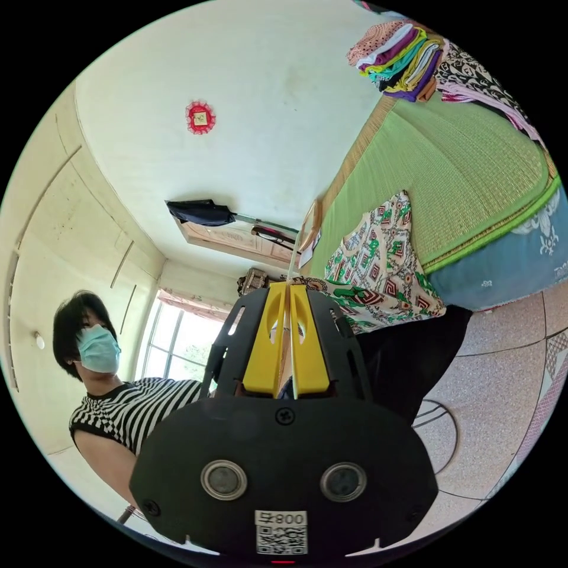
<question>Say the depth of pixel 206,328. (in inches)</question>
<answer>130.6 inches</answer>
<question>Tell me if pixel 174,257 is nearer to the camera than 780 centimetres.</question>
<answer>Yes</answer>
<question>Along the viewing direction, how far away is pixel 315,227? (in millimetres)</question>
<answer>1227 millimetres</answer>
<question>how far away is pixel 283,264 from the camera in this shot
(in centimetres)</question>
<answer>277.4 centimetres</answer>
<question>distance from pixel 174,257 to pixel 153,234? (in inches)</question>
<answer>34.3 inches</answer>
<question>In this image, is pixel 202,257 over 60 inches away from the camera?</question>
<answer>Yes</answer>
